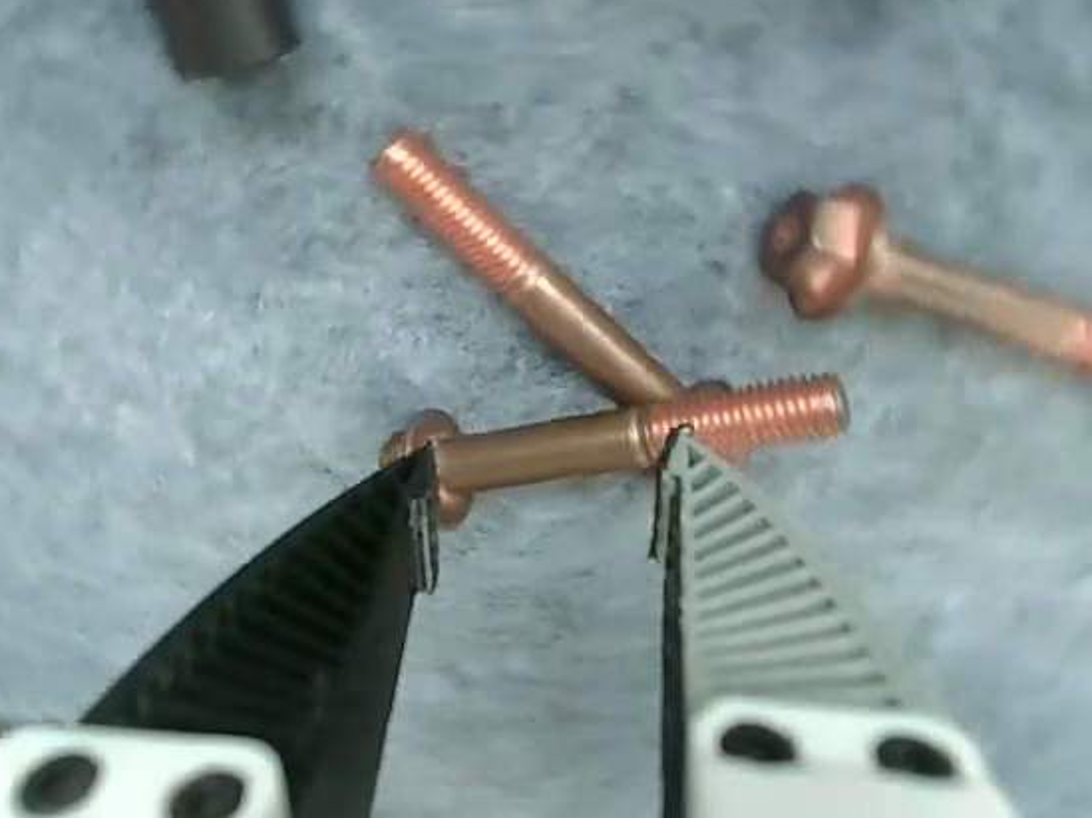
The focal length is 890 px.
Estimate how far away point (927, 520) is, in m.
0.159
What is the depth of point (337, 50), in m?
0.135
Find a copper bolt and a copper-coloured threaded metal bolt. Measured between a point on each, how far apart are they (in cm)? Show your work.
Copper bolt: at (830, 251), depth ≈ 13.0 cm
Copper-coloured threaded metal bolt: at (410, 170), depth ≈ 13.8 cm
Gap in the image plane ≈ 6.3 cm
Depth gap = 13.8 - 13.0 = 0.8 cm
Distance = √(gap in the image plane² + depth gap²) = √(6.3² + 0.8²) = 6.4 cm
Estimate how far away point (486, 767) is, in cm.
20.5
